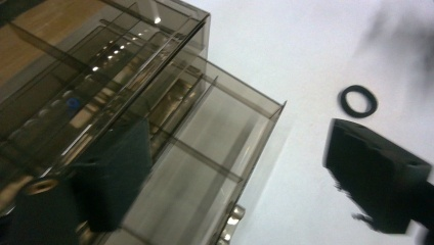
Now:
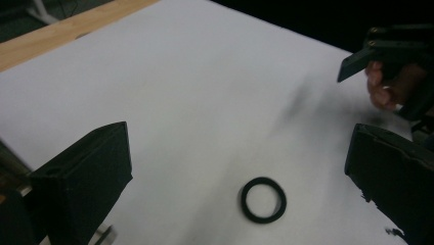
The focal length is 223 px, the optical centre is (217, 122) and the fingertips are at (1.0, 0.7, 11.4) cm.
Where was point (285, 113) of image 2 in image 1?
[366, 36]
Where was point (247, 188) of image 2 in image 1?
[345, 93]
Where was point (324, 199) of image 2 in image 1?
[404, 103]
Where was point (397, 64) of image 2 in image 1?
out of view
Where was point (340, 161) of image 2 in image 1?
[416, 78]
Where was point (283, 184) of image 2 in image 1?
[372, 90]
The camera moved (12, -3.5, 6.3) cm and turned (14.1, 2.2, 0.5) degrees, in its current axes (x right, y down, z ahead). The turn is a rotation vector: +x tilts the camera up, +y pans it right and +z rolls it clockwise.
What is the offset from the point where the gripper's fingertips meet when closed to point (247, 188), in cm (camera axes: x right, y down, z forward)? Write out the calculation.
Match in image 1: (345, 93)
Lens distortion: small
Corrected for the turn = (345, 93) rotated by (-14.1, -2.2, -0.5) degrees = (334, 147)
Disparity in x = 334 - 247 = 87 px
Pixels from centre = 334 - 217 = 117 px
Depth = (focal length · move right - pixels from centre · move ahead) / disparity = (223 · 12 - 117 · 6.3) / 87 = (2676 - 737.1) / 87 = 1938.9 / 87 = 22.3 cm
Right of the camera = (x - centre x) · depth / focal length = (247 - 217) · 22.3 / 223 = 3.0 cm
Down from the camera = (y - centre y) · depth / focal length = (188 - 122) · 22.3 / 223 = 6.6 cm
Offset = (right, down, depth) - fingertips = (3.0, 6.6, 22.3) - (1.0, 0.7, 11.4) = (2.0, 5.9, 10.9) cm
Between the fingers? no
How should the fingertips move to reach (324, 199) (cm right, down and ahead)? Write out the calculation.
Match in image 1: (404, 103)
Lens distortion: small
Corrected for the turn = (404, 103) rotated by (-14.1, -2.2, -0.5) degrees = (391, 156)
Disparity in x = 391 - 324 = 67 px
Pixels from centre = 391 - 217 = 174 px
Depth = (focal length · move right - pixels from centre · move ahead) / disparity = (223 · 12 - 174 · 6.3) / 67 = (2676 - 1096.2) / 67 = 1579.8 / 67 = 23.6 cm
Right of the camera ≈ 11.5 cm
Down from the camera ≈ 8.2 cm
Offset = (right, down, depth) - fingertips = (11.5, 8.2, 23.6) - (1.0, 0.7, 11.4) = (10.5, 7.5, 12.2) cm
Between the fingers? no
